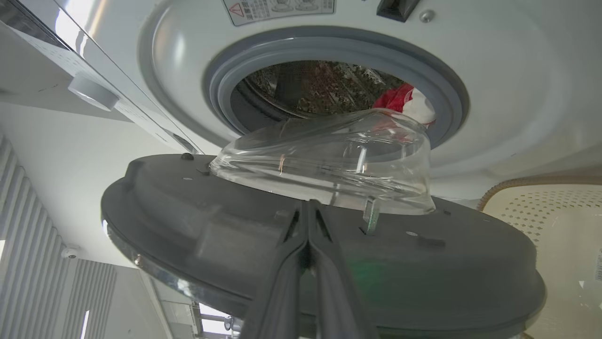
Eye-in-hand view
1. how far away is pixel column 451, row 15 from the camera in this shot
Answer in cm.
Approx. 13.5 centimetres.
2. depth of pixel column 546, row 260
Answer in cm.
Approx. 36.9 centimetres.
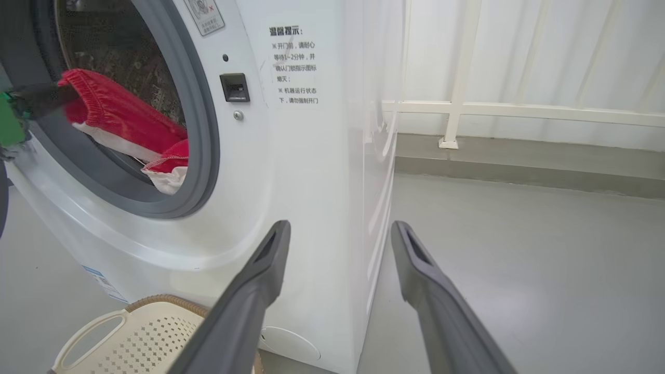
3. how far away is pixel column 564, row 28 from the camera in this shot
Answer in cm.
Approx. 74.0 centimetres.
4. depth of pixel column 562, row 175
Answer in cm.
Approx. 80.7 centimetres.
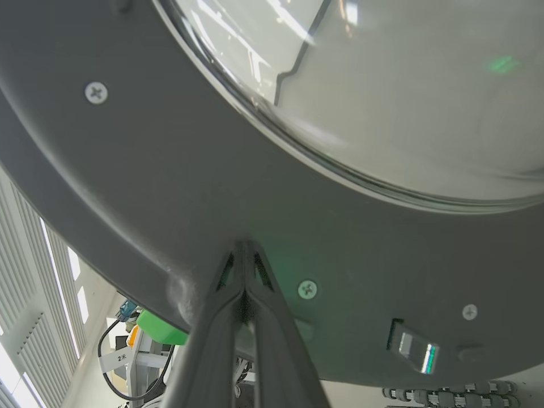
5. how far away is pixel column 101, row 149 from the camera in this shot
Answer in cm.
Approx. 10.9 centimetres.
6. depth of pixel column 110, row 259
Answer in cm.
Approx. 11.0 centimetres.
